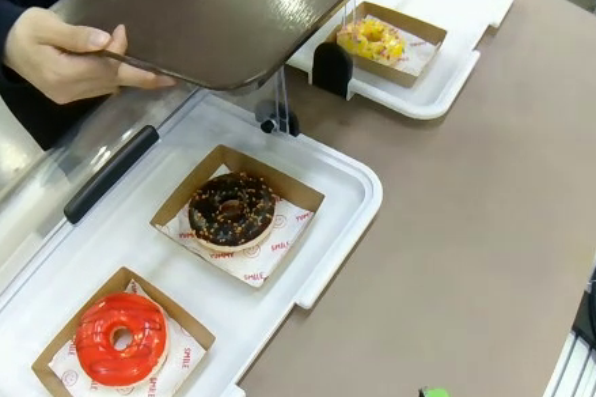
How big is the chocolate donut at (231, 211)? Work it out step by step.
Physical size ≈ 9.0 cm
Edges: (189, 212), (273, 212)
Size in the image = 273 − 189 = 84 px
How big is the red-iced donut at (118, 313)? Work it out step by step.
Physical size ≈ 9.0 cm
Edges: (121, 292), (121, 385)
Size in the image = 385 − 292 = 93 px
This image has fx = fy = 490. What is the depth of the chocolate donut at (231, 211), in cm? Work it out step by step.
Depth = focal length × physical size / size in the image = 490 × 9.0 / 84 = 52.5 cm
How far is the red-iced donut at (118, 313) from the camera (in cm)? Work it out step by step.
Depth = focal length × physical size / size in the image = 490 × 9.0 / 93 = 47.4 cm
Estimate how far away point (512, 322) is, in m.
0.476
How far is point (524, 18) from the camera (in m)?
0.715
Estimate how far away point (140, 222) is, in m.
0.545
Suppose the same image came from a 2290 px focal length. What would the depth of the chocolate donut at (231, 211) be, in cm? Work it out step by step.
Depth = focal length × physical size / size in the image = 2290 × 9.0 / 84 = 245.4 cm
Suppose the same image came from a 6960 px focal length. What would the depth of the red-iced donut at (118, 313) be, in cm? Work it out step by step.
Depth = focal length × physical size / size in the image = 6960 × 9.0 / 93 = 673.5 cm
